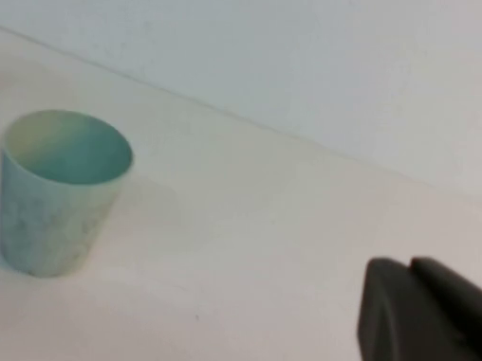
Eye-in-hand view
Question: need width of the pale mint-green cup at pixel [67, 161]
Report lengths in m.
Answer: approximately 0.064 m

